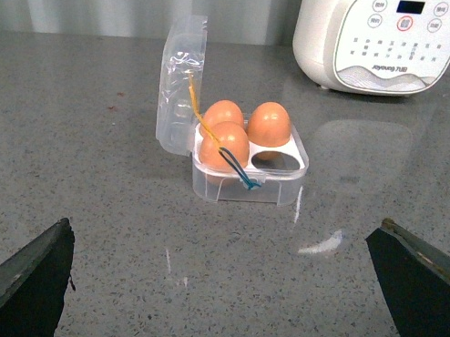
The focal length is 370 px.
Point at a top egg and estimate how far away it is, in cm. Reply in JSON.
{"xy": [269, 123], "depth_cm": 32.3}
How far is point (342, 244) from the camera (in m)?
0.277
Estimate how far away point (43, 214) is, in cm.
29.0
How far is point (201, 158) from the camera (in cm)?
30.7
